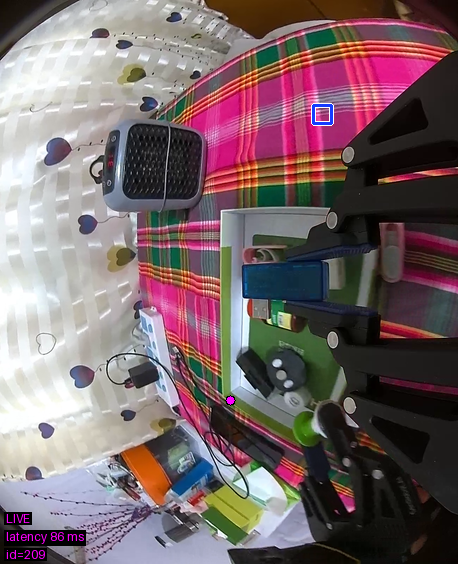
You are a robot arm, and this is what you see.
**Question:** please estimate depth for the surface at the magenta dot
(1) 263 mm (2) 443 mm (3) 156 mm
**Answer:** 1

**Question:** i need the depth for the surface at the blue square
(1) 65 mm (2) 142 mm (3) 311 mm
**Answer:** 2

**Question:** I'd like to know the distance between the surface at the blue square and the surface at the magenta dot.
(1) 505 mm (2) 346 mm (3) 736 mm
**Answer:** 2

